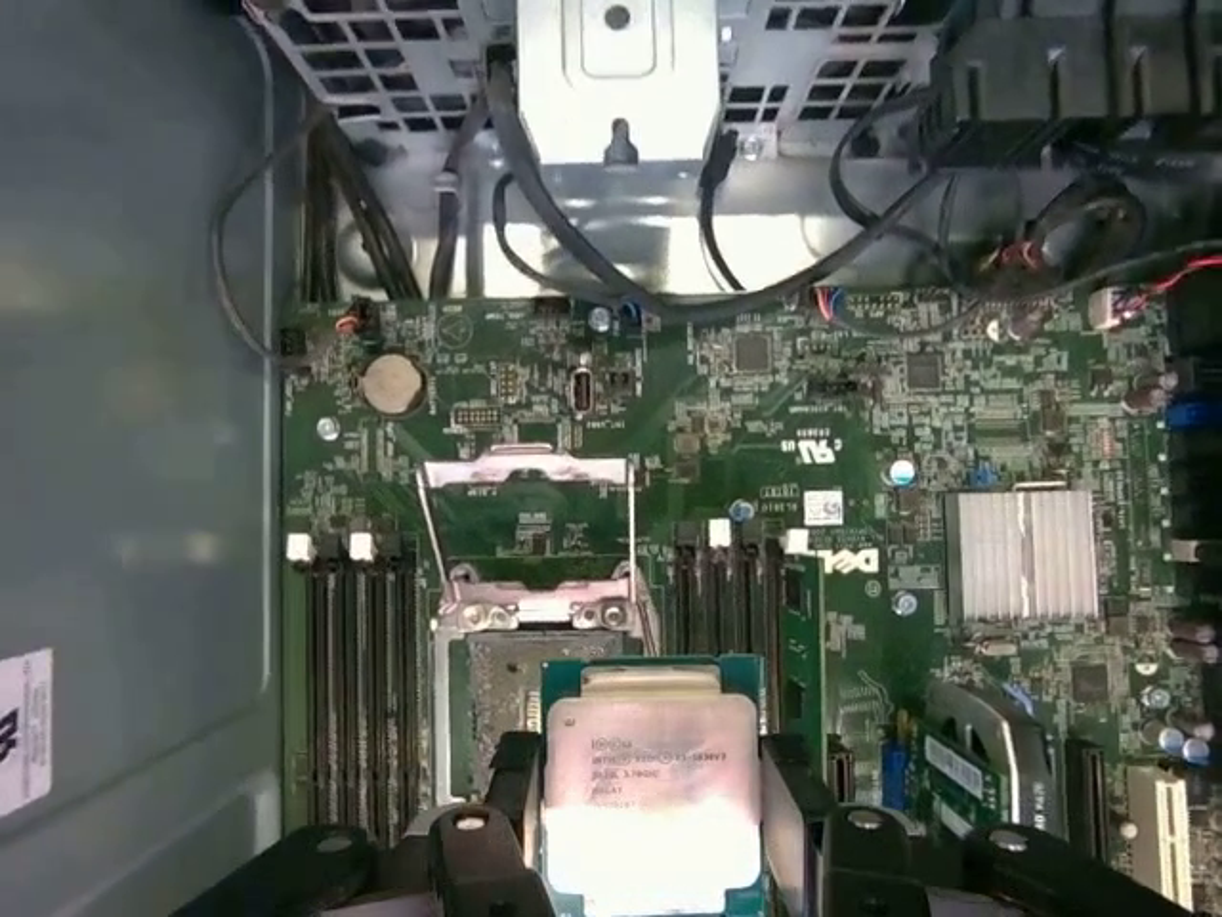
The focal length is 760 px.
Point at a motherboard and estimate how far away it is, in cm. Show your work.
Position in the image: (909, 520)
Opposite edges: (285, 598), (1175, 598)
Size in the image = 1175 − 285 = 890 px
Real size ≈ 29.9 cm
Depth = focal length × real size / size in the image = 760 × 29.9 / 890 = 25.5 cm
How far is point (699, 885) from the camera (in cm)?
15.0
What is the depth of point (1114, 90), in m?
0.183
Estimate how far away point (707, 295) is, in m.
0.256
